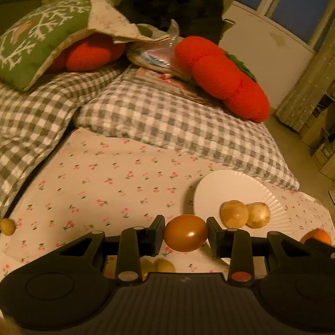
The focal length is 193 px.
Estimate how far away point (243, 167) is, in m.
0.465
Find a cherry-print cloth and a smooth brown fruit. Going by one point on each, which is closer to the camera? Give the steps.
Cherry-print cloth: pixel (108, 186), depth: about 31.3 cm
Smooth brown fruit: pixel (186, 233), depth: about 13.0 cm
Depths: 13.0 < 31.3
Closer to the camera: smooth brown fruit
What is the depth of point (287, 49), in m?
1.673
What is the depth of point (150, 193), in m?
0.335
